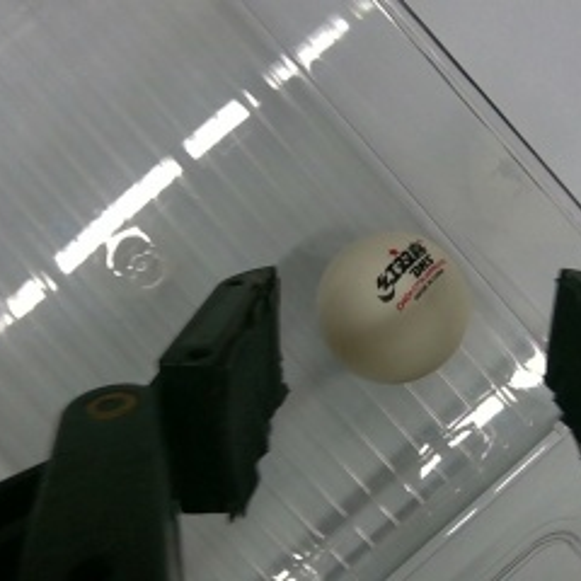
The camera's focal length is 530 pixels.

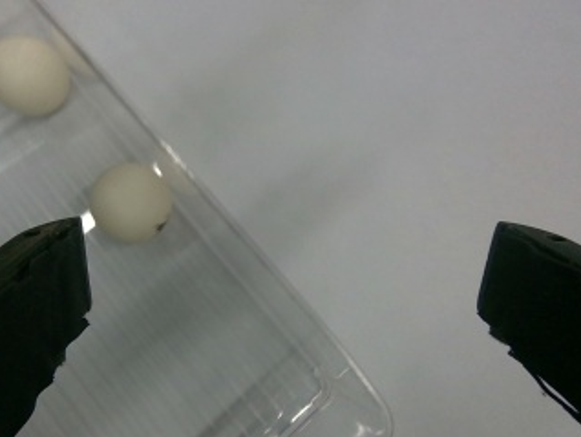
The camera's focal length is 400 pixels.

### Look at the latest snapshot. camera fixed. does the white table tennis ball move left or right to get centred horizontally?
Right

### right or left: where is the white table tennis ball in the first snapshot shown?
Right

